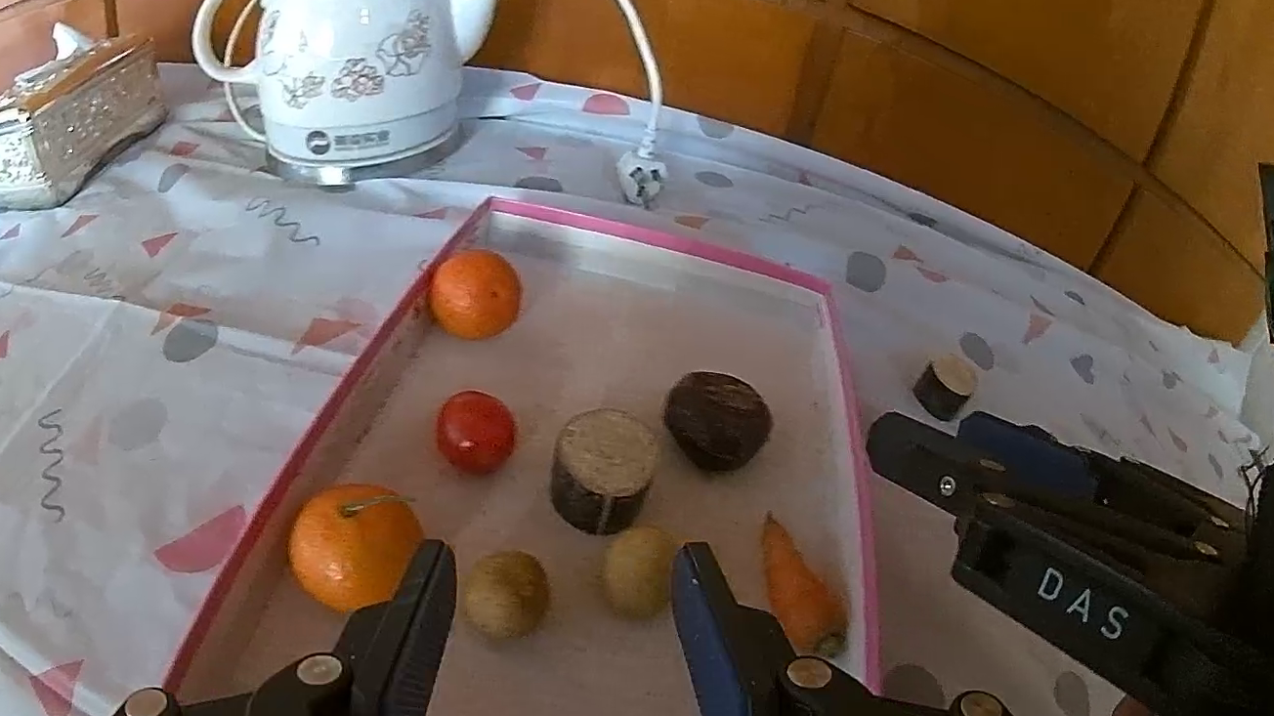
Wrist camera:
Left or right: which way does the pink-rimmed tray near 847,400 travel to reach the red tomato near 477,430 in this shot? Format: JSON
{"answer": "left"}
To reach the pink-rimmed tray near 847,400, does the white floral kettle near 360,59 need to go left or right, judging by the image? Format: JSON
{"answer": "right"}
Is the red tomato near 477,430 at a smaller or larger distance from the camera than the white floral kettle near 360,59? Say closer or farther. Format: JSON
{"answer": "closer"}
